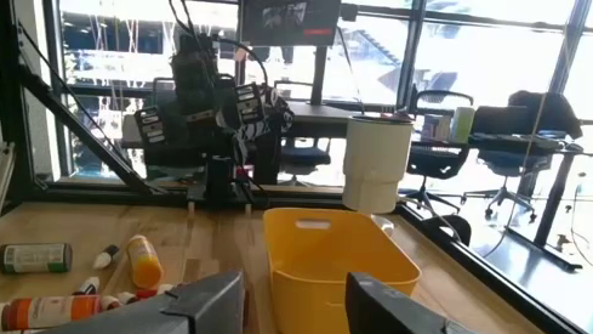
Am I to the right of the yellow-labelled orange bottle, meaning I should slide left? yep
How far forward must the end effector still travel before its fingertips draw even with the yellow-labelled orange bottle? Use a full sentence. The approach-axis offset between the TCP and the yellow-labelled orange bottle is 326 millimetres.
